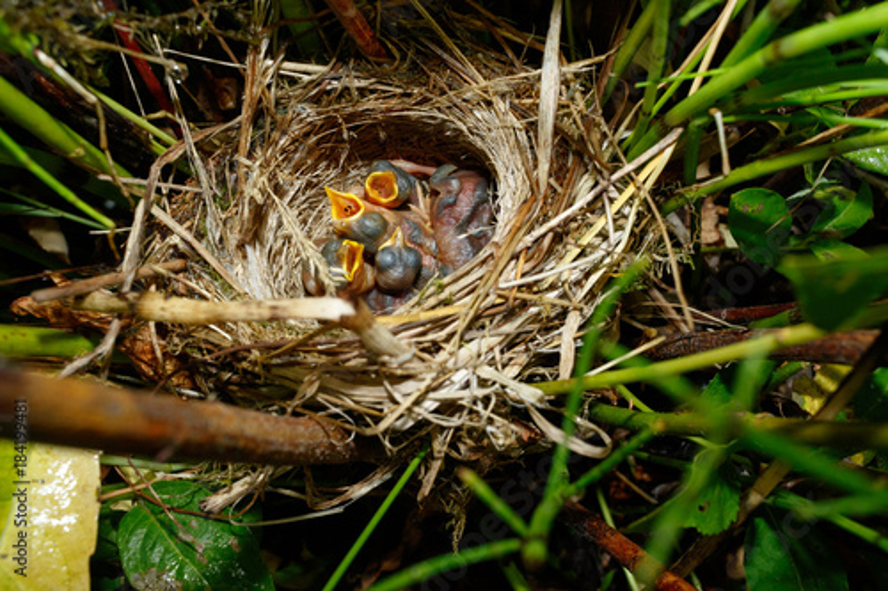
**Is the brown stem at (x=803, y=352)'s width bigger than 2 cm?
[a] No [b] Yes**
[a] No

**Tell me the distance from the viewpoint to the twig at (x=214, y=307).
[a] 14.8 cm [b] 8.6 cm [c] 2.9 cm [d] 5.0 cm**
[a] 14.8 cm

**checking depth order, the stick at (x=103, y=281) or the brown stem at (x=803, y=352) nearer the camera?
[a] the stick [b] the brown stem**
[b] the brown stem

